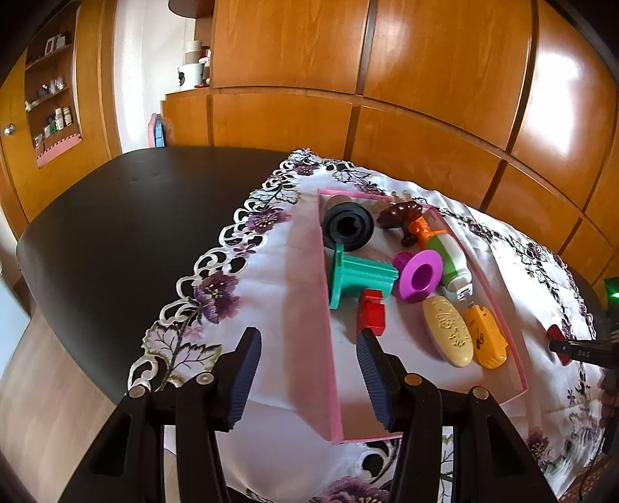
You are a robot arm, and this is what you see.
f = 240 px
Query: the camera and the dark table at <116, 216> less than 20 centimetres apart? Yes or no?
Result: no
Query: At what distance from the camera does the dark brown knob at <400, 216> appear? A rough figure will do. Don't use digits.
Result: twenty-seven centimetres
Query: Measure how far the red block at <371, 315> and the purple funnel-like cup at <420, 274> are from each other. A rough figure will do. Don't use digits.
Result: nine centimetres
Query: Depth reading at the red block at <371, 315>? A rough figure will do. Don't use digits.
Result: eighteen centimetres
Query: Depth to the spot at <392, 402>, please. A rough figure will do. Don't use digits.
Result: seven centimetres
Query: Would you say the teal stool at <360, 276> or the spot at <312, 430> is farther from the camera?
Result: the teal stool at <360, 276>
